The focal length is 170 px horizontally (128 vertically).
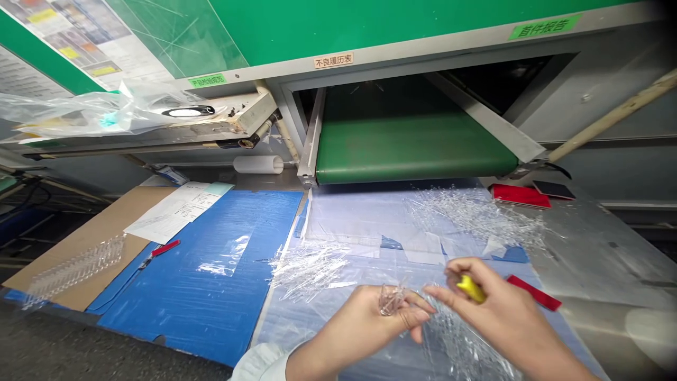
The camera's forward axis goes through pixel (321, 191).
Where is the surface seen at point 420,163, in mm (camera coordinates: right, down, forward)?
(226, -86, 380)

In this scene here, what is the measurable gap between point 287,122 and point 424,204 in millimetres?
488

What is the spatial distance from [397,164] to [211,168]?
2.452 ft

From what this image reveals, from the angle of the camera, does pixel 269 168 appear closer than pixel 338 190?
No

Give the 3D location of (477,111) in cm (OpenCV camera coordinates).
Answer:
(40.8, -27.9, 43.6)

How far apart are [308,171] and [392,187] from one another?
273mm

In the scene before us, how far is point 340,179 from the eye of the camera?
414 mm

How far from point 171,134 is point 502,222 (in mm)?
743

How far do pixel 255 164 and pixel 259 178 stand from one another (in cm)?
6.9

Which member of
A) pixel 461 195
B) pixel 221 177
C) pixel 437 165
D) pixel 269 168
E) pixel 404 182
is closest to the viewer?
pixel 437 165

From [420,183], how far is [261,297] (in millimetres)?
563

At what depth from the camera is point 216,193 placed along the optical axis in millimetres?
629

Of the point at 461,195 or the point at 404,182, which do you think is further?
the point at 404,182

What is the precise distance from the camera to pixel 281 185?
25.04 inches

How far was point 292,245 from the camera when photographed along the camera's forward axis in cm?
42.2

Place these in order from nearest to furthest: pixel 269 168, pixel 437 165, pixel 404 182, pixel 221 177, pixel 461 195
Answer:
pixel 437 165, pixel 461 195, pixel 404 182, pixel 269 168, pixel 221 177

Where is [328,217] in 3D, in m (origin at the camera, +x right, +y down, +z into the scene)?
(0.017, 0.093, 0.464)

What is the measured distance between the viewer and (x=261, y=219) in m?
0.506

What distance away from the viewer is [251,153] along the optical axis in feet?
2.221

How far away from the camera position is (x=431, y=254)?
14.00 inches

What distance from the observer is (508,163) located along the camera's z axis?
355 mm

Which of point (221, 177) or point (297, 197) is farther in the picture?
point (221, 177)

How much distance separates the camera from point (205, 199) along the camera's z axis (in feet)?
2.013
